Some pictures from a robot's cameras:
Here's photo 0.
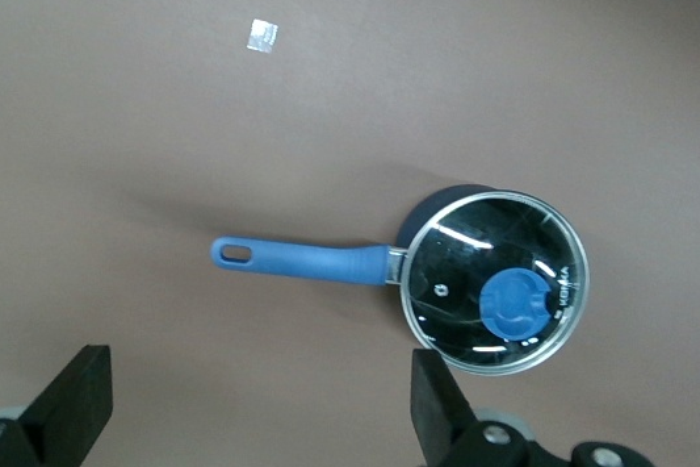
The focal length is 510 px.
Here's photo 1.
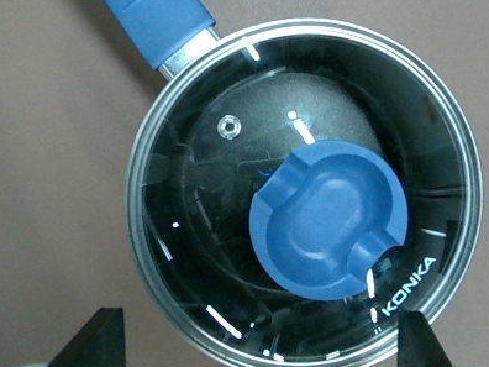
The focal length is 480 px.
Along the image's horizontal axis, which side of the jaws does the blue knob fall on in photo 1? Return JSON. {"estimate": "right"}
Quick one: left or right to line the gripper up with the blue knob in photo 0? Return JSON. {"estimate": "right"}
